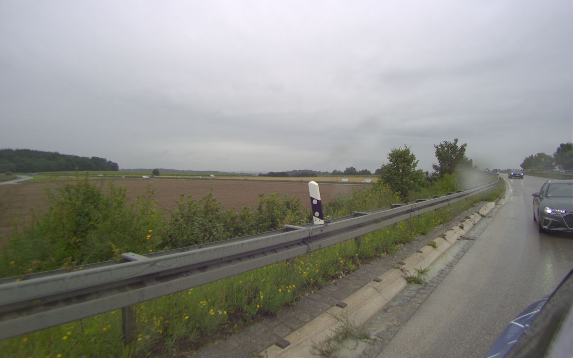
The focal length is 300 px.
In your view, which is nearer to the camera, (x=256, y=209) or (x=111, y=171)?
(x=111, y=171)

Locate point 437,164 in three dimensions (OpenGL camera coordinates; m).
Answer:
(17.40, 1.19, -33.41)

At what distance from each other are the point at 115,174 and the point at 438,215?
355 inches

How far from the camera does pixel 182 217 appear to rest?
27.2ft

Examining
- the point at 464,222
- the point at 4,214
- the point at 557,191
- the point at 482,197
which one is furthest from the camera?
the point at 482,197

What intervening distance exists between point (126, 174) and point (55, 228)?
1.35 meters

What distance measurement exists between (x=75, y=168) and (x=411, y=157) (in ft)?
71.0

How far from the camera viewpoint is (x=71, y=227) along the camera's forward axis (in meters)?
4.72

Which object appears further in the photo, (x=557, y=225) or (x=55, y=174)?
(x=557, y=225)

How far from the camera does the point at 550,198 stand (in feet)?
26.4

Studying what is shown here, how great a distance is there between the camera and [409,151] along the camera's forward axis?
22710mm

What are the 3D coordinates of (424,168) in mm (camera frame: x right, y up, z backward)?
(10817, 503, -22661)

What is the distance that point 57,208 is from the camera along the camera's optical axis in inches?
182

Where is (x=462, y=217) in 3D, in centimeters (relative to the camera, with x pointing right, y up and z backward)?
(594, -133, -980)

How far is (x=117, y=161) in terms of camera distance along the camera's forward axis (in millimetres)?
5554

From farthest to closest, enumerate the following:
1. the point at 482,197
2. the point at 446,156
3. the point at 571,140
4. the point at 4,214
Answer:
the point at 571,140 > the point at 446,156 > the point at 482,197 > the point at 4,214

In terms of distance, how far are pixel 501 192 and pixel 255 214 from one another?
17444 mm

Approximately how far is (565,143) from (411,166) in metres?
73.1

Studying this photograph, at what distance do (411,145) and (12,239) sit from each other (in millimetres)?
22981

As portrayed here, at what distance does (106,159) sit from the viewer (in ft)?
17.5

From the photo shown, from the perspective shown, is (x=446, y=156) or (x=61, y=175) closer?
(x=61, y=175)

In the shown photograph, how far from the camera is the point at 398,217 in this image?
5917 mm

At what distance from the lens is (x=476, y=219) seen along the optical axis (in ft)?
31.1
